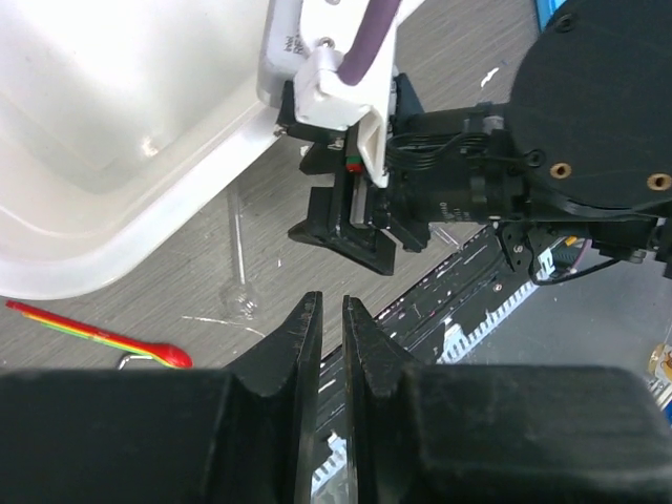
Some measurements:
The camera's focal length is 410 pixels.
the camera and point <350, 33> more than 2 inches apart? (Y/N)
Y
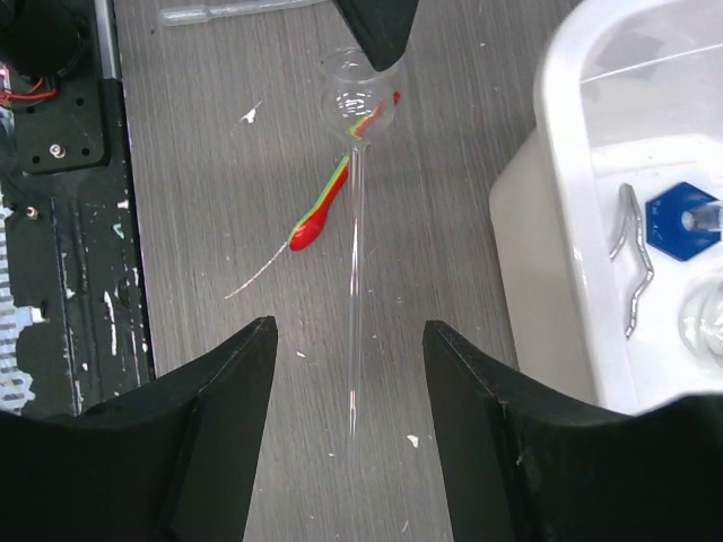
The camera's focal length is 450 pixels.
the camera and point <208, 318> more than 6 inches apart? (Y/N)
Y
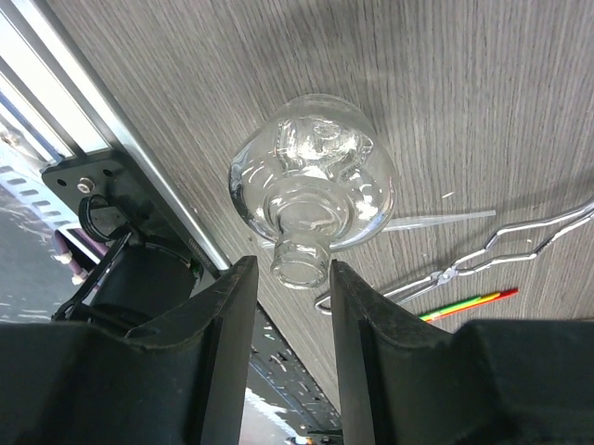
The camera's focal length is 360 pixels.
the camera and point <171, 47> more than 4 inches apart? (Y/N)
Y
